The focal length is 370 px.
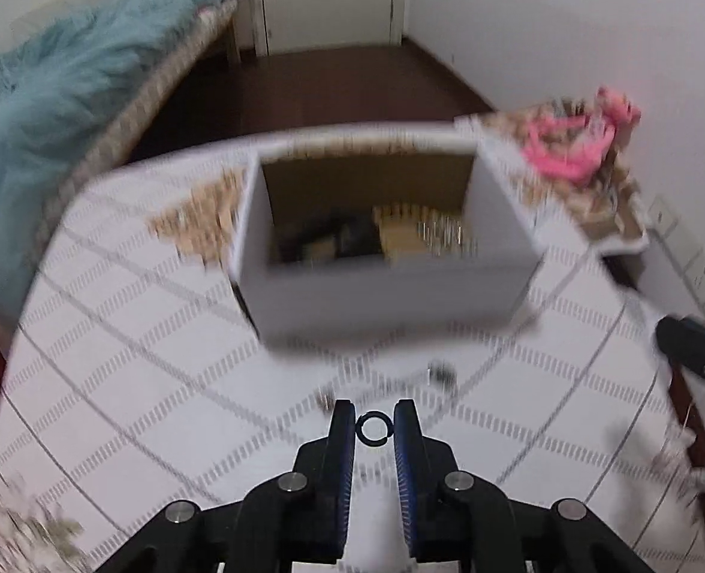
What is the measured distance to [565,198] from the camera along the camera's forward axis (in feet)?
2.28

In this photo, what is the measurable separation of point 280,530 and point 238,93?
1.88 metres

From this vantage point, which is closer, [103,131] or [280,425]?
[280,425]

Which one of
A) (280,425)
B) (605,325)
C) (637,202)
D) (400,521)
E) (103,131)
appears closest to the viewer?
(400,521)

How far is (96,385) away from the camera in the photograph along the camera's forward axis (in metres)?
0.22

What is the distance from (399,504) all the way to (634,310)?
0.70 m

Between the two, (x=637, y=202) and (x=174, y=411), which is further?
(x=637, y=202)

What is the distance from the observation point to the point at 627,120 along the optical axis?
0.61 meters

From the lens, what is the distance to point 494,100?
4.134ft

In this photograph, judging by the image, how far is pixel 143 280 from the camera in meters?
0.28

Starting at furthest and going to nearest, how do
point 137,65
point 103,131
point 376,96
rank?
point 376,96 → point 137,65 → point 103,131

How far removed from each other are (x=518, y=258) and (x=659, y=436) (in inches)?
7.20

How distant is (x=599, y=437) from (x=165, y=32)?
1098 millimetres

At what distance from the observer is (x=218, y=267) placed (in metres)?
0.29

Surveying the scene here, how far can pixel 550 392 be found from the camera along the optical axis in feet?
0.71

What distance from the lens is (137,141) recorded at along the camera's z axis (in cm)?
60.0

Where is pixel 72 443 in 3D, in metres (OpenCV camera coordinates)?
(-0.206, 0.108, 0.191)

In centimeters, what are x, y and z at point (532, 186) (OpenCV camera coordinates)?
(19.2, -11.2, 35.4)

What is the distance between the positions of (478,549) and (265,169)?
0.27 m

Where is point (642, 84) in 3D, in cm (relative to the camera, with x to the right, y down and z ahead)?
(65.1, -48.7, 55.3)

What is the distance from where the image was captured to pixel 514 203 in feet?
0.74

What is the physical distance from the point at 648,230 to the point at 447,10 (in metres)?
1.44
